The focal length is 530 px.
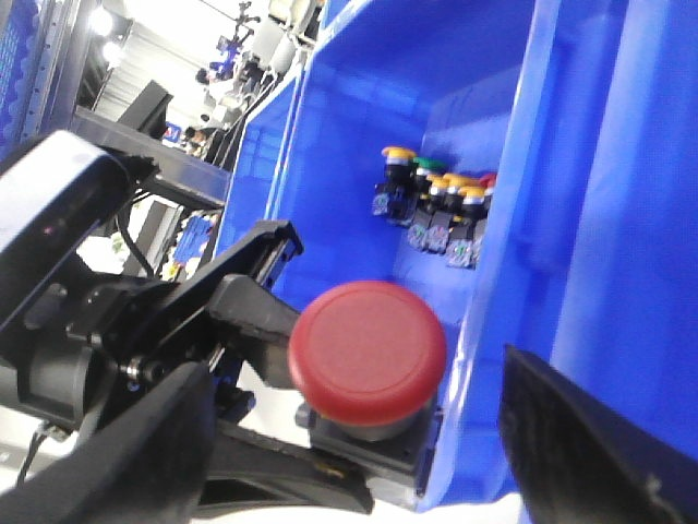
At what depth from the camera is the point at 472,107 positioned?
0.529m

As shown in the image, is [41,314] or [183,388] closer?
[183,388]

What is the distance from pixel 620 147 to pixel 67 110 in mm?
979

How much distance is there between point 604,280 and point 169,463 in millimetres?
124

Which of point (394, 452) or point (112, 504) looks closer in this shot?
point (112, 504)

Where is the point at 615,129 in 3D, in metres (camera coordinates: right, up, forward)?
(0.076, 0.035, 0.157)

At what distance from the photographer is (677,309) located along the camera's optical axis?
0.151 meters

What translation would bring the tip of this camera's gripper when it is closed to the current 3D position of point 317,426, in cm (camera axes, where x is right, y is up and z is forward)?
(-1.1, -2.0, 4.0)

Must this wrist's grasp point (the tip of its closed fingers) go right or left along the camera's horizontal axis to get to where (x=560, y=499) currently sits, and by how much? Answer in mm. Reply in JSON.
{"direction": "right", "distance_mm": 34}

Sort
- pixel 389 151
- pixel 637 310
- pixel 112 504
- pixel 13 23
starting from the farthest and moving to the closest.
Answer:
pixel 13 23 > pixel 389 151 > pixel 637 310 > pixel 112 504

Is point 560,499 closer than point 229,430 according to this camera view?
Yes

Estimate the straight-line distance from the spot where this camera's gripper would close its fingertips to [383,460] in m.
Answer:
0.044

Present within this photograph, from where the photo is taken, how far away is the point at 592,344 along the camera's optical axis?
6.02 inches

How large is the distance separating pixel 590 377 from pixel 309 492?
8.8cm

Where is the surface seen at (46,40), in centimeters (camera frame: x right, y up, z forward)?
(-50.2, 34.2, 87.9)

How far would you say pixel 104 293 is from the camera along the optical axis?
0.185 m

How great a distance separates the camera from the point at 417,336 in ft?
0.418

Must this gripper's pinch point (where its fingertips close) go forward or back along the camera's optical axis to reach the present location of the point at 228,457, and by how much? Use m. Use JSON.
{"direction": "forward", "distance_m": 0.038}

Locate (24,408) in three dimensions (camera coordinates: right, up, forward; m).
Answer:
(-0.113, -0.054, 0.184)

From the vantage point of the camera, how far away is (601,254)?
0.511 feet

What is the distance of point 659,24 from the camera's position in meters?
0.149

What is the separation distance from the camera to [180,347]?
193 mm

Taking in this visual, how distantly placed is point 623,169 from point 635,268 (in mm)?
28

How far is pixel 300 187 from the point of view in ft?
1.966

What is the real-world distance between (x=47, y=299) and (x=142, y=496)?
0.128 m

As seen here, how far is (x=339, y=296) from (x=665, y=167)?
0.317ft

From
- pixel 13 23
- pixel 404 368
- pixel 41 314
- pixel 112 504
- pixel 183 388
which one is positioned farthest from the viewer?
pixel 13 23
